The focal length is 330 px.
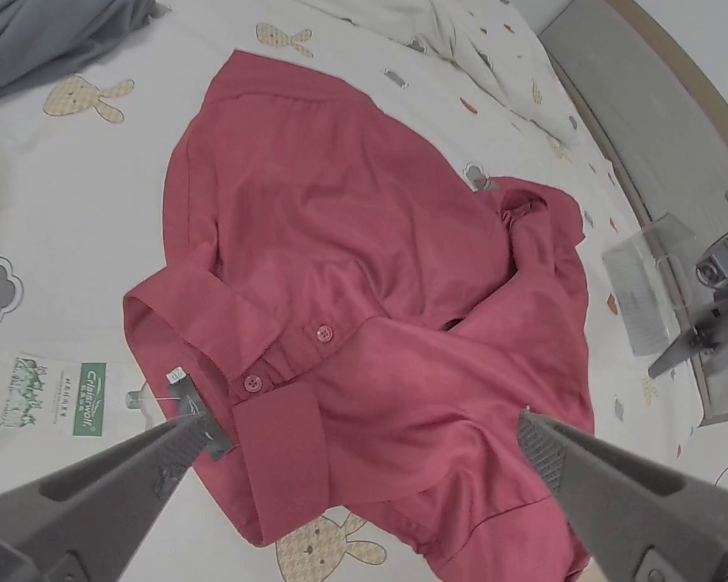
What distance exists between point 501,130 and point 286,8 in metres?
0.411

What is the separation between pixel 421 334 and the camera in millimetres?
232

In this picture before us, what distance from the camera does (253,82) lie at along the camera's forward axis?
23.4cm

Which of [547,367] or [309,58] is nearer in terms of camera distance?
[547,367]

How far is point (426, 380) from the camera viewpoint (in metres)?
0.227

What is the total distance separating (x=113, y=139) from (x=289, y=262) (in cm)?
18.4

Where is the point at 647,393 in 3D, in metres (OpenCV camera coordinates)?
(0.515, 0.199, 0.486)

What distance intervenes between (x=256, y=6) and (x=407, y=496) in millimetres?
593

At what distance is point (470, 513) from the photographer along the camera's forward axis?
22.1cm

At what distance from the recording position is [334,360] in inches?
8.73

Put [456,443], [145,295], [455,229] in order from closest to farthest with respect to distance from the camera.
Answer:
[145,295]
[456,443]
[455,229]

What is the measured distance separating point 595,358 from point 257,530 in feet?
1.548

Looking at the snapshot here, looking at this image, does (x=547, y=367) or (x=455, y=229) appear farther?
(x=455, y=229)

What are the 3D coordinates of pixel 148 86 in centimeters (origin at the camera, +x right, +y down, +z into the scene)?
(-20.4, -18.9, 24.1)

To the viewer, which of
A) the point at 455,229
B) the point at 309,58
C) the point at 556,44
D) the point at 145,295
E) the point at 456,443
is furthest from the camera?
the point at 556,44

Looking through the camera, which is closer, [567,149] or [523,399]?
[523,399]

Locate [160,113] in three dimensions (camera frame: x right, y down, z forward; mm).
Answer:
(-182, -155, 240)

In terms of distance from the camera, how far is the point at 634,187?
0.819 metres

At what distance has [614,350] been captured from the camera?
1.516 ft

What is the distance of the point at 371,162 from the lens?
0.870 ft

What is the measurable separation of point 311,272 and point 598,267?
545 millimetres

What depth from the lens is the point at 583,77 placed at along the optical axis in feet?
3.021

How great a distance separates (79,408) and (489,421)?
277 mm
